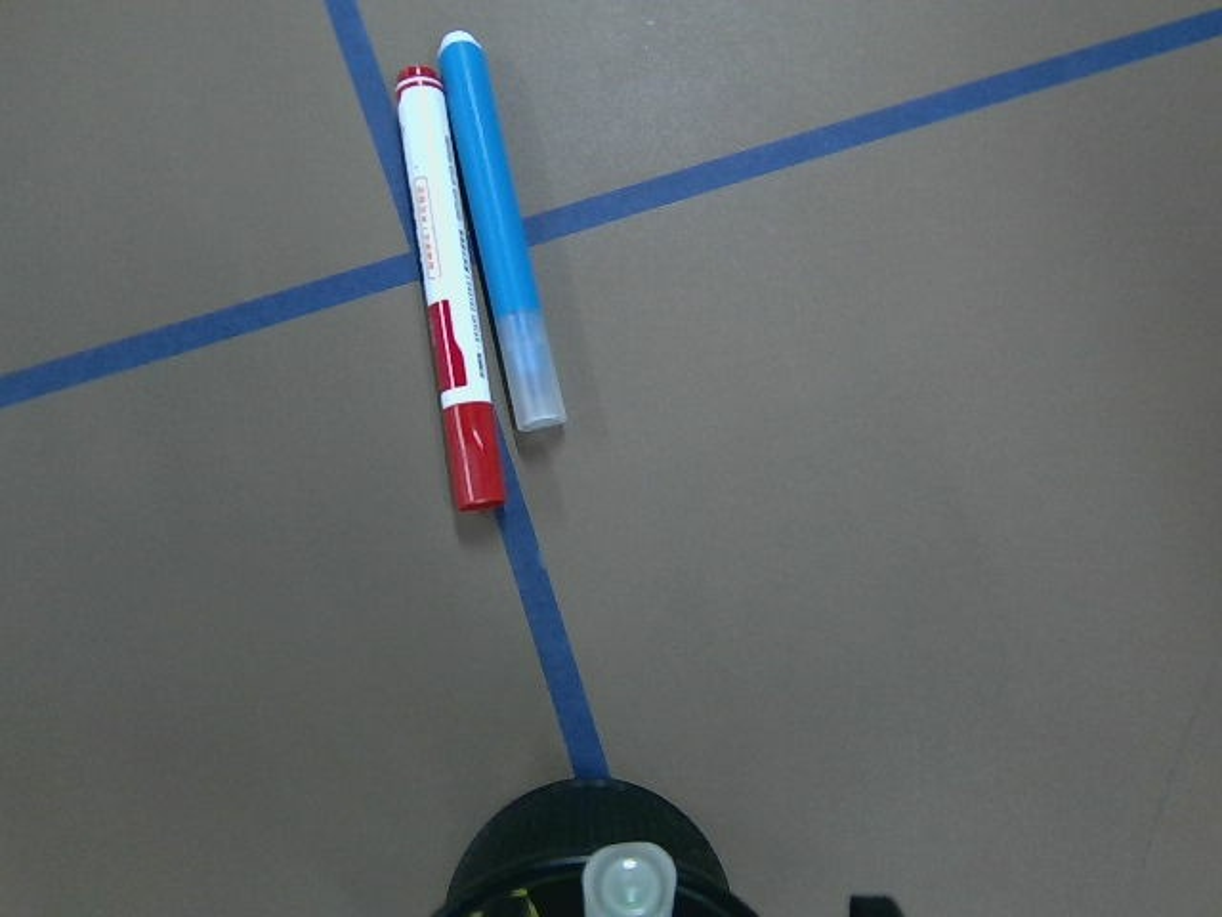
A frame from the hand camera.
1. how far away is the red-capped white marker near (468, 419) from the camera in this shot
About 263 millimetres
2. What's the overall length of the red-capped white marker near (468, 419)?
About 144 millimetres
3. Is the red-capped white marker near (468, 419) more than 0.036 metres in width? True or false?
False
